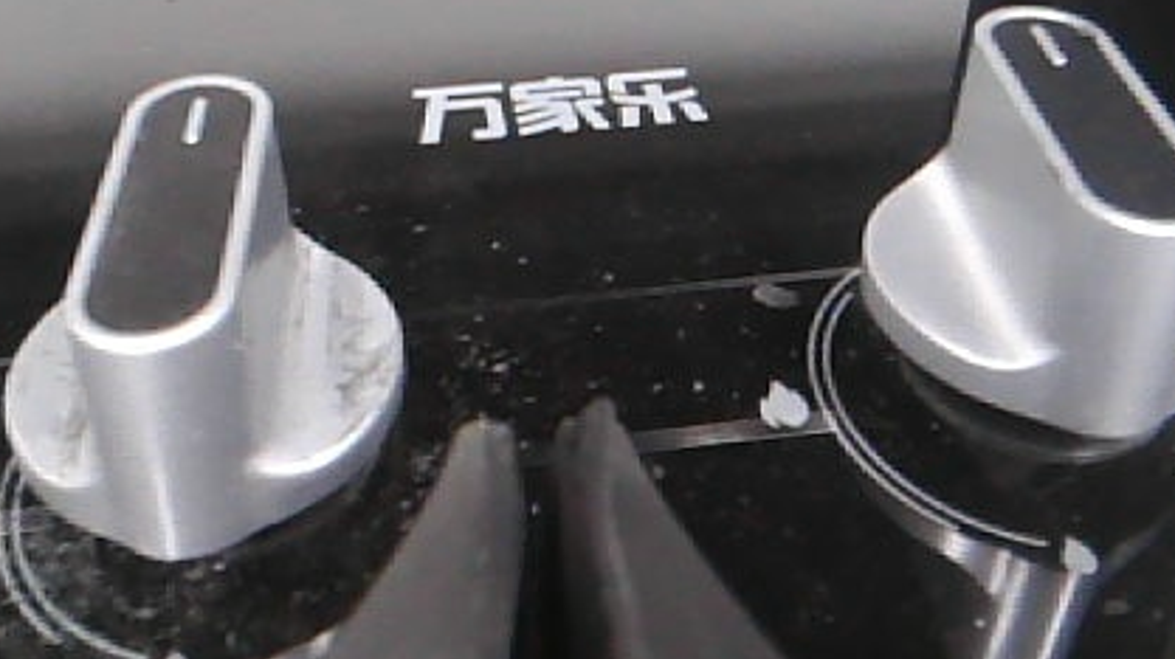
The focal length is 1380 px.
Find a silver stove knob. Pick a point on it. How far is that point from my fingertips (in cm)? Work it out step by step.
Where the fingertips would meet: pixel (537, 524), depth ≈ 11.6 cm
Silver stove knob: pixel (1043, 268), depth ≈ 15.1 cm
Forward = object depth − fingertip depth = 15.1 − 11.6 = 3.5 cm
Right of the fingertips ≈ 5.5 cm
Down from the fingertips ≈ -1.8 cm
Total distance = √(forward² + right² + down²) = √(3.5² + 5.5² + (-1.8)²) = 6.8 cm
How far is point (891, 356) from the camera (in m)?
0.18
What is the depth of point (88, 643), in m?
0.15
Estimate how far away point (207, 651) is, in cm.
14.8
